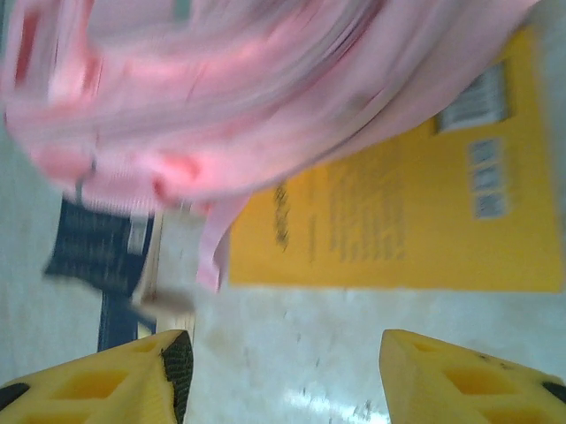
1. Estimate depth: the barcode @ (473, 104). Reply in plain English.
The barcode @ (473, 104) sits about 195 millimetres away.
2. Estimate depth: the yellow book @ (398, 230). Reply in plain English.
The yellow book @ (398, 230) sits about 209 millimetres away.
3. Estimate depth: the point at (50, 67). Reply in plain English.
The point at (50, 67) sits about 232 millimetres away.
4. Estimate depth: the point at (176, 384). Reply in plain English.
The point at (176, 384) sits about 84 millimetres away.
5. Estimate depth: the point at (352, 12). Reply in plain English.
The point at (352, 12) sits about 154 millimetres away.
